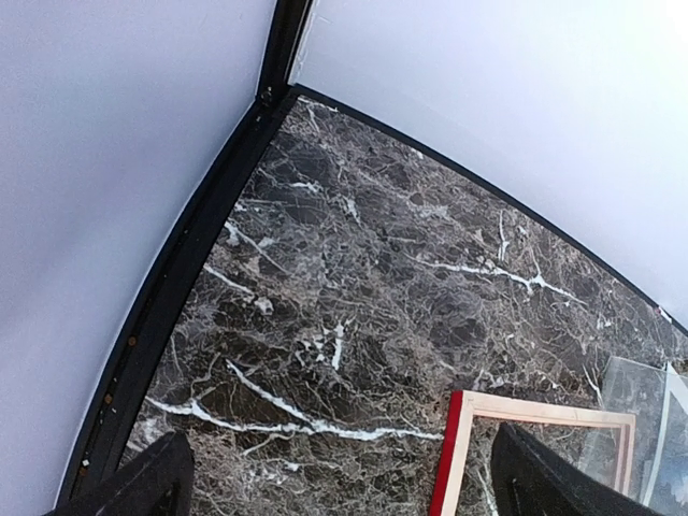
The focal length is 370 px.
From this vantage point, how far off is the spot at pixel (x=362, y=470), in millimetres? Use a full sentence. Relative to the camera, the spot at pixel (x=362, y=470) sits at a depth of 276mm.
The spot at pixel (x=589, y=466) — depth, in millimetres? Use a full sentence. By my estimate, the spot at pixel (x=589, y=466) is 342mm from the camera.
distance from camera to the spot at pixel (x=604, y=213), in millimetres? Use a full sentence. The camera sees the spot at pixel (x=604, y=213) at a depth of 419mm.
What's the camera depth reading for the spot at pixel (x=246, y=141), in millimetres? Use a full sentence. The scene depth at the spot at pixel (x=246, y=141) is 409mm.
Estimate the distance from the camera to the spot at pixel (x=99, y=280). (in millimetres) Use a full sentence. Measured from the camera, the spot at pixel (x=99, y=280) is 223mm away.
